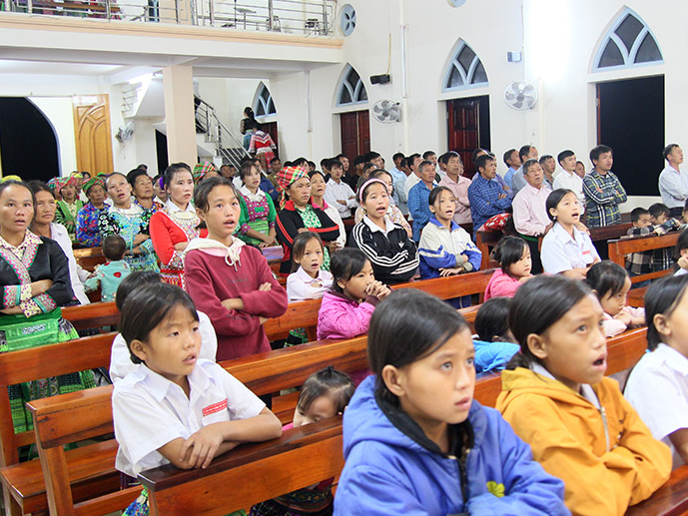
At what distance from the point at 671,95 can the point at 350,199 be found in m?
4.37

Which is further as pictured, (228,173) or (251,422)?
(228,173)

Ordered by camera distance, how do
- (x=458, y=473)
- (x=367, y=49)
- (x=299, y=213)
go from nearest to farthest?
(x=458, y=473), (x=299, y=213), (x=367, y=49)

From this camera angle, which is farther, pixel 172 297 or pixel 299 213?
pixel 299 213

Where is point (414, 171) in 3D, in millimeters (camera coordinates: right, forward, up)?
(948, 9843, 1158)

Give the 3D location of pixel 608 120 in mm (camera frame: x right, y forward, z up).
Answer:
(3714, 10197, 1935)

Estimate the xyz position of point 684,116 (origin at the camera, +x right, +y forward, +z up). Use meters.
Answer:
(4.31, 9.14, 1.80)

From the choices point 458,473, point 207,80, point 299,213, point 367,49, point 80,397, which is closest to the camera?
point 458,473

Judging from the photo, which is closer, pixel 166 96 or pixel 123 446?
pixel 123 446

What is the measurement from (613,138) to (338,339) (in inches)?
327

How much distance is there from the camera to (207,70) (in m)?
14.0

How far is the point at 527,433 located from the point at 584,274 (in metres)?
2.85

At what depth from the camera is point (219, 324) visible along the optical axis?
296 cm

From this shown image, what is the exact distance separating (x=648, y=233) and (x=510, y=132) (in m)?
4.95

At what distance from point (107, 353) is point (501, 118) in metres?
9.15

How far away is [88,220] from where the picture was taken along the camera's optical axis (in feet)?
20.3

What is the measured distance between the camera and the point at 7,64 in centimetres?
1315

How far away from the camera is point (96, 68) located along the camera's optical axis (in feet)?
49.1

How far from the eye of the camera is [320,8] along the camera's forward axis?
14610 millimetres

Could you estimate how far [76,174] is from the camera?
9.65 metres

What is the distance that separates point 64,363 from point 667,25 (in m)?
8.64

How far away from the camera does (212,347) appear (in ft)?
8.94

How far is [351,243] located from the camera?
473cm
